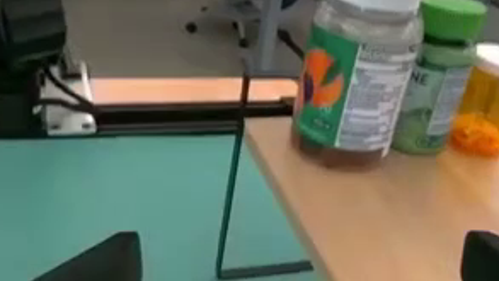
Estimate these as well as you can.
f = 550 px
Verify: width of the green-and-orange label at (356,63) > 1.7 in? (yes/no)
yes
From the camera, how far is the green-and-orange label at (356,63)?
0.295 m
